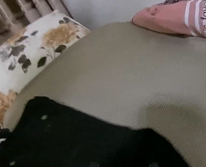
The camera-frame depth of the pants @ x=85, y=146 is 19.6 cm.
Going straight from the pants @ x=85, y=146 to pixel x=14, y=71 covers 62.5 cm.
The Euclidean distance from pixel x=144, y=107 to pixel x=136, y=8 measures 59.1 cm.
